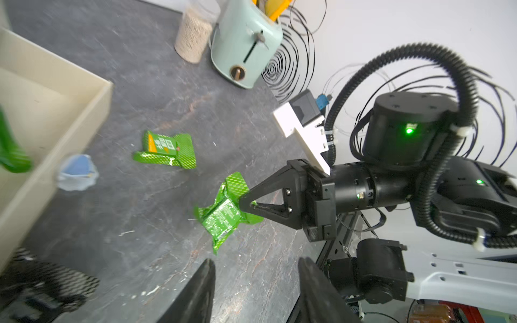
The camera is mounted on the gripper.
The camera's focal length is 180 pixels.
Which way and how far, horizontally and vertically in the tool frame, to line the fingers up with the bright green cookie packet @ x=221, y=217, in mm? left by 43 / down by 67
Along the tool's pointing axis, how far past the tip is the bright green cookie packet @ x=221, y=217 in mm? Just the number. 107
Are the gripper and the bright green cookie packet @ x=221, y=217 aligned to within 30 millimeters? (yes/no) no
